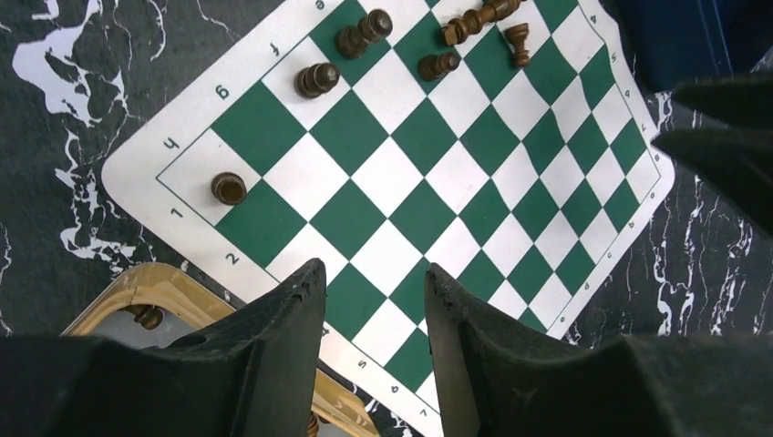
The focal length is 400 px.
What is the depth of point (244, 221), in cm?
21.8
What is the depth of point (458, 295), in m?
0.10
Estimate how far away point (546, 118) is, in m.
0.30
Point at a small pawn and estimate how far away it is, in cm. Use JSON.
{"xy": [436, 66], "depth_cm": 23.3}
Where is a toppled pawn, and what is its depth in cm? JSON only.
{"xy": [317, 77], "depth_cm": 19.0}
